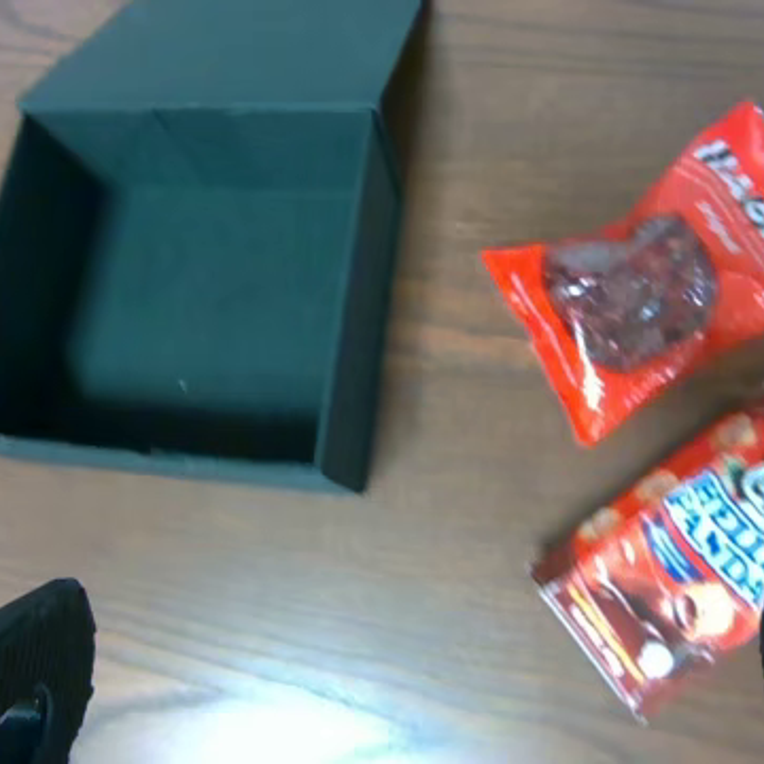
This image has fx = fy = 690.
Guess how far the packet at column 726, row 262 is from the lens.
336 millimetres
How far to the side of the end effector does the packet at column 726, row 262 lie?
Right 150 millimetres
